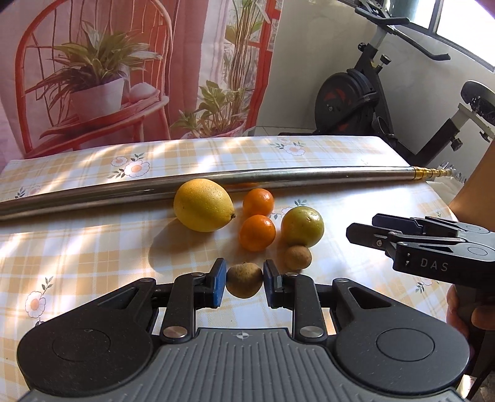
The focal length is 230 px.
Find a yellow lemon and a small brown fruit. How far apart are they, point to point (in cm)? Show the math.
Yellow lemon: at (203, 204), depth ≈ 22.2 cm
Small brown fruit: at (297, 257), depth ≈ 22.5 cm
Difference in the image plane ≈ 10.7 cm
Depth difference = 22.5 - 22.2 = 0.3 cm
Total distance = √(difference in the image plane² + depth difference²) = √(10.7² + 0.3²) = 10.7 cm
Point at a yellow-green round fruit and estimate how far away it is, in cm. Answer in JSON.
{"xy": [302, 226], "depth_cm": 23.5}
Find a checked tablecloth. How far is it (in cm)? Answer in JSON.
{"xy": [92, 247], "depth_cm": 21.4}
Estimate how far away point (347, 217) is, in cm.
30.2
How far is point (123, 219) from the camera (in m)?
0.25
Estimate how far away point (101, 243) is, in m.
0.22
